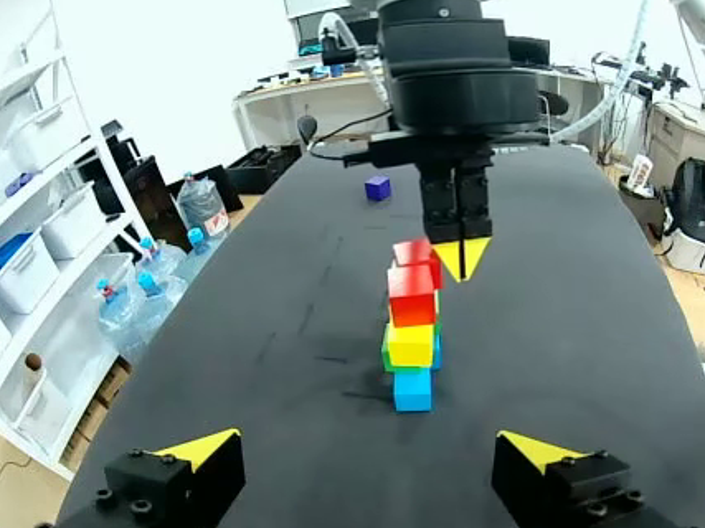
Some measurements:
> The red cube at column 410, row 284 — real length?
4.2 cm
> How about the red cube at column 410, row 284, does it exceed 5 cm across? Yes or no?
No
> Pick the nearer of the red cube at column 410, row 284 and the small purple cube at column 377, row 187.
The red cube
